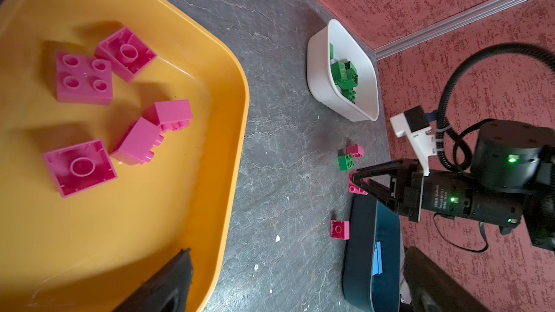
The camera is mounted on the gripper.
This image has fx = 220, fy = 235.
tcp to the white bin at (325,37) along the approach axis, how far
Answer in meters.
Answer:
0.392 m.
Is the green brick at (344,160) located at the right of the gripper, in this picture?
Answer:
Yep.
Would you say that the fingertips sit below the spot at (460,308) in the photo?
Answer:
Nope.
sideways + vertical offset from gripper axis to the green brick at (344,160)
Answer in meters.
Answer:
Right by 0.111 m; down by 0.179 m.
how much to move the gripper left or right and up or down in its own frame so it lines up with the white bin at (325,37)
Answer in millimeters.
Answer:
Right by 58 mm; up by 61 mm.
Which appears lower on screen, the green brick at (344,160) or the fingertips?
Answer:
The fingertips.
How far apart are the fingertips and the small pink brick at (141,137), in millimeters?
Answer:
166 mm.
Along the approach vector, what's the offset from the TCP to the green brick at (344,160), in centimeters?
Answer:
35.8 cm.
